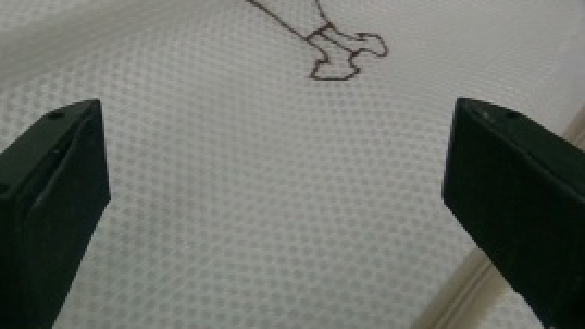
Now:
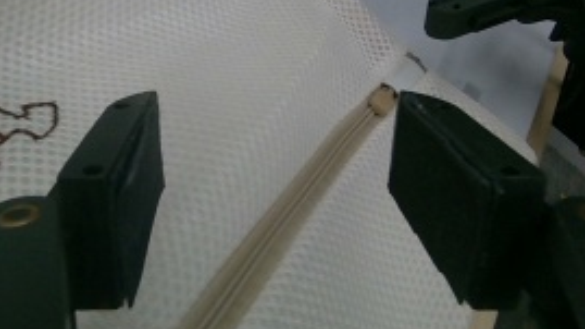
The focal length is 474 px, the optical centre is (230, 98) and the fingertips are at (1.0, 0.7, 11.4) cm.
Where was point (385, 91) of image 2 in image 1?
out of view
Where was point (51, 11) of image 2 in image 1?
out of view
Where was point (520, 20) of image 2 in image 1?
out of view
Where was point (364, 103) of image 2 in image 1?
out of view
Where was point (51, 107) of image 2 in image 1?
[377, 38]
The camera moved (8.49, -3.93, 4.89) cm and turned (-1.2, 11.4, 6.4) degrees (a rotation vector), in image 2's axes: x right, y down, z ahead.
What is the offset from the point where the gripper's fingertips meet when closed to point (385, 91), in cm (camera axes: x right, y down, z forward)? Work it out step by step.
Match in image 1: out of view, so can't triangulate
Depth by eye ≈ 24.5 cm
Right of the camera = (x − centre x) × depth / focal length = (385 − 230) × 24.5 / 474 = 8.0 cm
Down from the camera = (y − centre y) × depth / focal length = (91 − 98) × 24.5 / 474 = -0.4 cm
From the fingertips = (right, down, depth) − fingertips = (8.0, -0.4, 24.5) − (1.0, 0.7, 11.4) = (7.0, -1.1, 13.1) cm
If I closed now, would that point be between the fingertips? no
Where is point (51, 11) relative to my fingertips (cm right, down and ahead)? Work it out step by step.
Match in image 1: out of view, so can't triangulate
Depth by eye ≈ 19.0 cm
Right of the camera = (x − centre x) × depth / focal length = (51 − 230) × 19.0 / 474 = -7.2 cm
Down from the camera = (y − centre y) × depth / focal length = (11 − 98) × 19.0 / 474 = -3.5 cm
From the fingertips = (right, down, depth) − fingertips = (-7.2, -3.5, 19.0) − (1.0, 0.7, 11.4) = (-8.2, -4.2, 7.6) cm
If I closed now, would that point be between the fingertips? no
